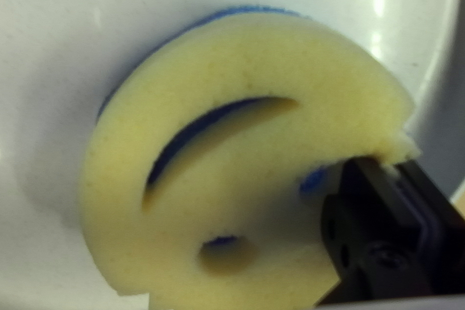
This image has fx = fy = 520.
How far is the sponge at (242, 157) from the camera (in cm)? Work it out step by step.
Actual size ≈ 10.1 cm
Opposite edges: (149, 307), (325, 26)
Size in pixels = √((325 - 149)² + (307 - 26)²) = 332 px
Depth = focal length × actual size / size in pixels = 520 × 10.1 / 332 = 15.8 cm
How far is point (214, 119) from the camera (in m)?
0.150
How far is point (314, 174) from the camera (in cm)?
15.0
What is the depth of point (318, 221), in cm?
15.7
